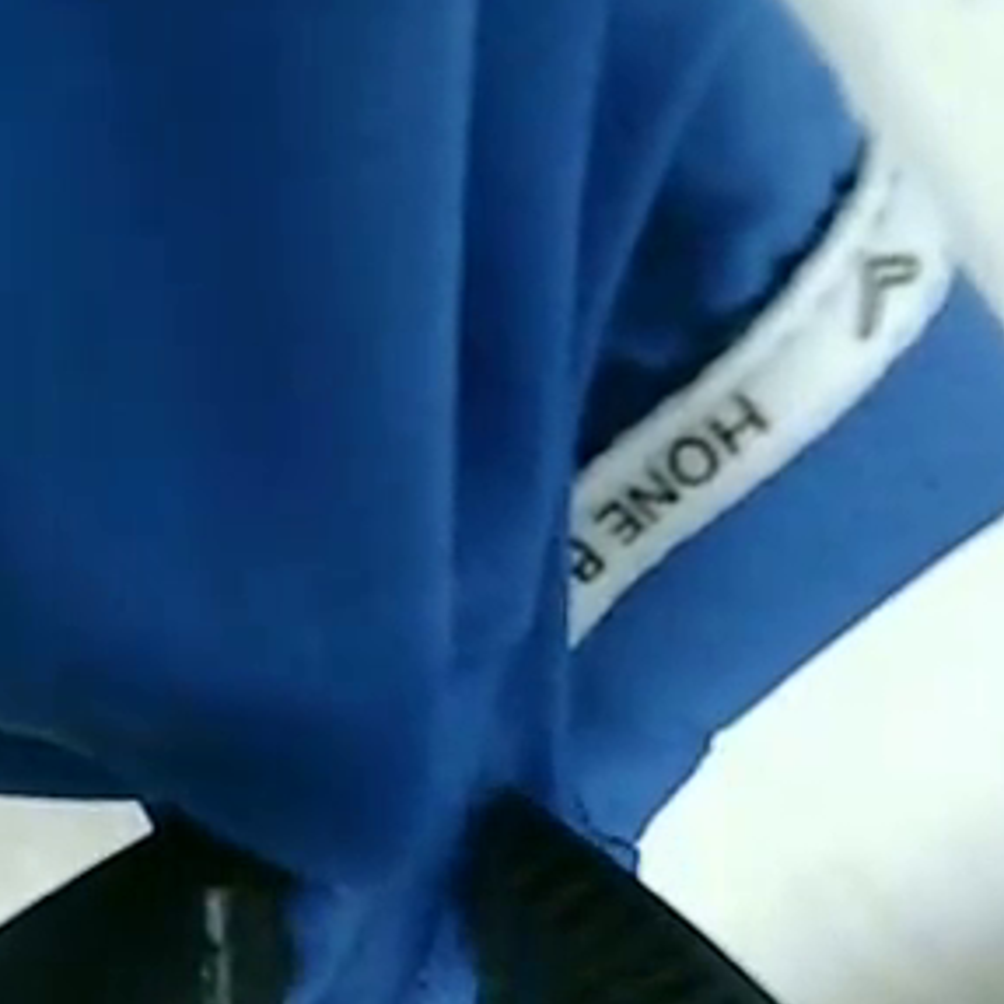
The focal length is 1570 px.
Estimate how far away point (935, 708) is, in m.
0.131
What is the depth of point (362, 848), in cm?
12.2
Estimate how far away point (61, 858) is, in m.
0.138
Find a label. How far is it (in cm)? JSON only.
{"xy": [718, 456], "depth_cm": 11.1}
